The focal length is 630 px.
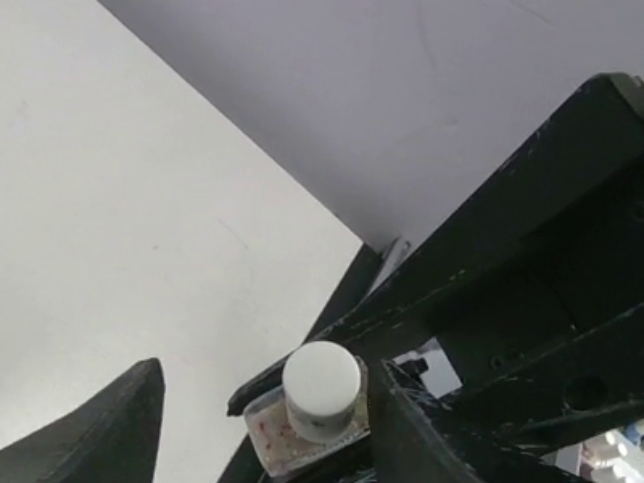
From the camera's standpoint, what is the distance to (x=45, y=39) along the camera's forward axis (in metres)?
0.675

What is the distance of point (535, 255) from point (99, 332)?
17.95 inches

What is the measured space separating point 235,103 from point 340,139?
5.54 inches

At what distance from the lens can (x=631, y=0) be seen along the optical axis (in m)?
0.599

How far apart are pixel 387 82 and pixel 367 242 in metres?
0.219

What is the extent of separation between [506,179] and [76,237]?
49.8cm

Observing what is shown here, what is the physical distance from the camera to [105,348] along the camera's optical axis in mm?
537

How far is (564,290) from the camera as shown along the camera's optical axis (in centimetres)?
17.2

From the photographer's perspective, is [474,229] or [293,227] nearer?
[474,229]

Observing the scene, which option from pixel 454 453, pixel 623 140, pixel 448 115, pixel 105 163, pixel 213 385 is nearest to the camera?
pixel 454 453

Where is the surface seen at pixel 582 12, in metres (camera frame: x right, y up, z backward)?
(0.238, 0.210, -0.620)

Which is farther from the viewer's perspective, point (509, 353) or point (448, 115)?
point (448, 115)

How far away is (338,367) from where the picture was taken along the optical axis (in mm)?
153

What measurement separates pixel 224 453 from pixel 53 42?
18.55 inches

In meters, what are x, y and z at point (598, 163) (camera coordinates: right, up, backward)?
(0.062, 0.017, -0.149)

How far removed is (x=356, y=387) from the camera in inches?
5.89

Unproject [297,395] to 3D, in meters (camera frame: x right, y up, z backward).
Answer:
(-0.006, -0.037, -0.149)

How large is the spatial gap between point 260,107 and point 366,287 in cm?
26.4

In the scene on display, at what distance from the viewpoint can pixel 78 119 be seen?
64.7 cm

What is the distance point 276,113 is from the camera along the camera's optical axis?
812mm

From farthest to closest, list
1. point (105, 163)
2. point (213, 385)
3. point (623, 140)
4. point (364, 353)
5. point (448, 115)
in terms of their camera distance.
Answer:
point (448, 115)
point (105, 163)
point (213, 385)
point (364, 353)
point (623, 140)

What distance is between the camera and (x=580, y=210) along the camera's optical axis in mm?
161

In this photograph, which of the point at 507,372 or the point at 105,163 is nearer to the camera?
the point at 507,372
